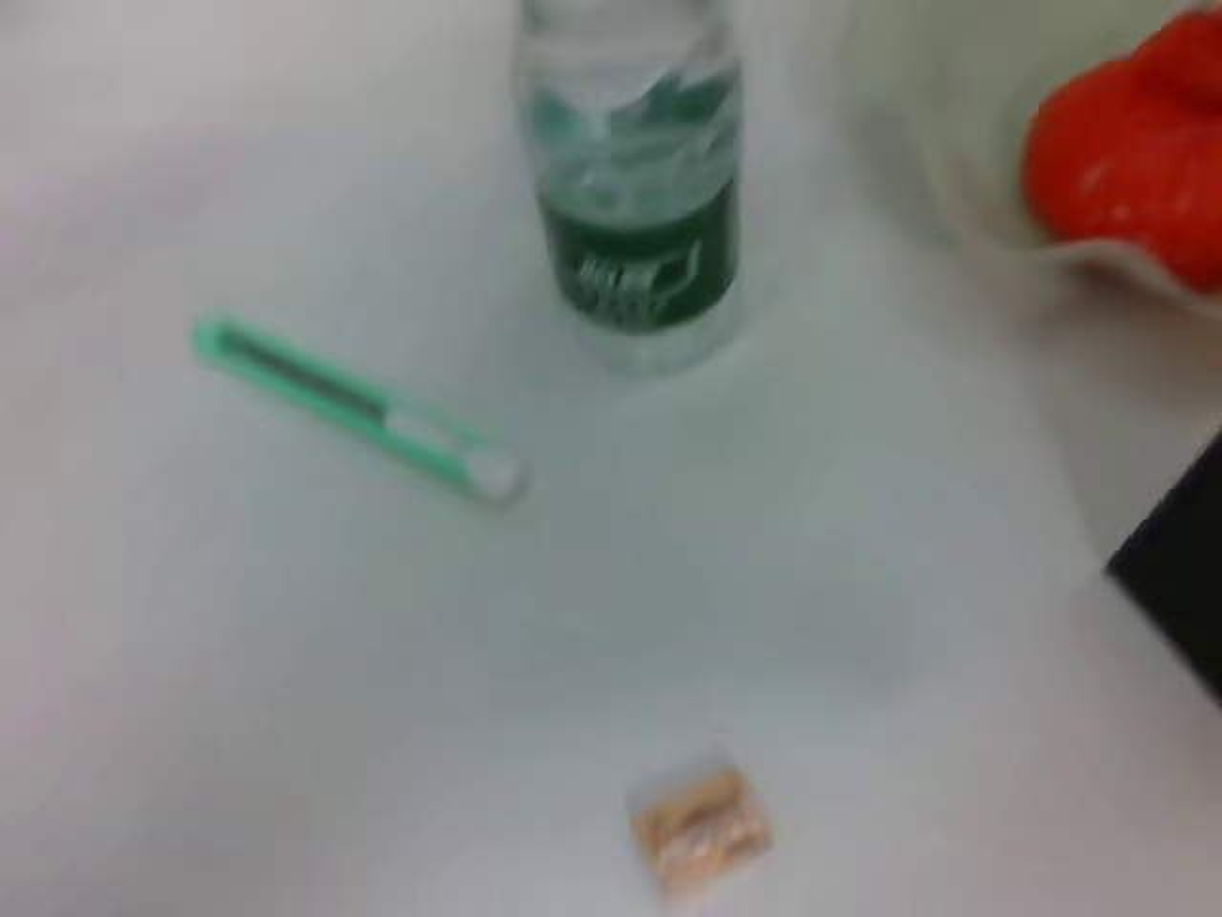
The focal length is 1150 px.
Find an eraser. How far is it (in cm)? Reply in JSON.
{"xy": [701, 828], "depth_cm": 30.3}
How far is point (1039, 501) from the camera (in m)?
0.35
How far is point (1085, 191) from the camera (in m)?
0.35
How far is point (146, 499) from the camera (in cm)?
37.1
